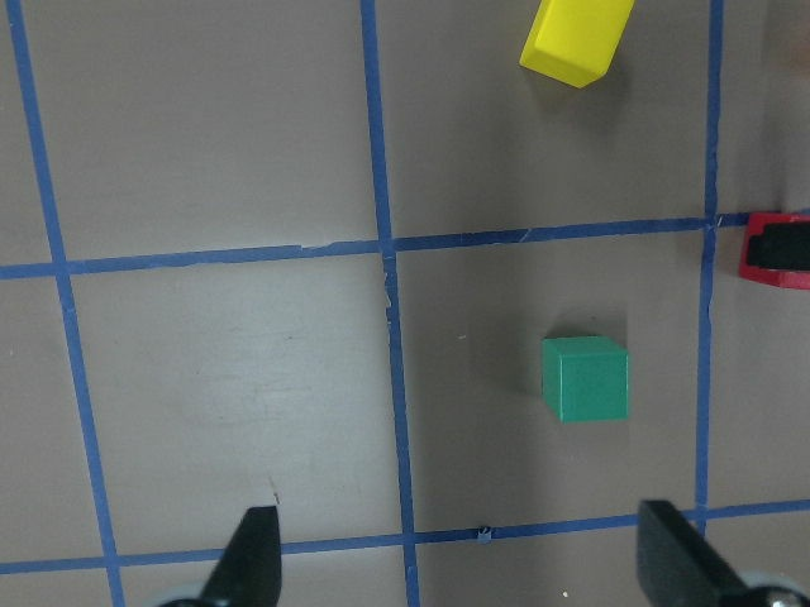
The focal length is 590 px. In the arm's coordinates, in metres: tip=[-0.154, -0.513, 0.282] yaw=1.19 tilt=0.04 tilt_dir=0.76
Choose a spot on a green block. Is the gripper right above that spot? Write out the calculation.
Green block: pixel (586, 369)
Where the gripper would land: (414, 332)
Error right in the image ≈ 0.117 m
Error up in the image ≈ -0.021 m
Image right, in the arm's axes = (cos(yaw), sin(yaw)) = (cos(1.19), sin(1.19)) = (0.372, 0.928)
Image up, in the arm's axes = (-sin(yaw), cos(yaw)) = (-0.928, 0.372)
Move = error right × image right + error up × image up = 0.117 × (0.372, 0.928) + (-0.021) × (-0.928, 0.372) = (0.063, 0.101) m
Goal = tip + move = (-0.154, -0.513) + (0.063, 0.101) = (-0.091, -0.412) m
Distance to move = √(0.063² + 0.101²) = 0.119 m
Lined up (within 0.02 m)? 0.119 ≥ 0.02, so no
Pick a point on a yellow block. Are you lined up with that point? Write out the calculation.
Yellow block: pixel (575, 34)
Where the gripper would land: (414, 332)
Error right in the image ≈ 0.101 m
Error up in the image ≈ 0.197 m
Image right, in the arm's axes = (cos(yaw), sin(yaw)) = (cos(1.19), sin(1.19)) = (0.372, 0.928)
Image up, in the arm's axes = (-sin(yaw), cos(yaw)) = (-0.928, 0.372)
Move = error right × image right + error up × image up = 0.101 × (0.372, 0.928) + 0.197 × (-0.928, 0.372) = (-0.145, 0.167) m
Goal = tip + move = (-0.154, -0.513) + (-0.145, 0.167) = (-0.299, -0.346) m
Distance to move = √((-0.145)² + 0.167²) = 0.221 m
Lined up (within 0.02 m)? 0.221 ≥ 0.02, so no
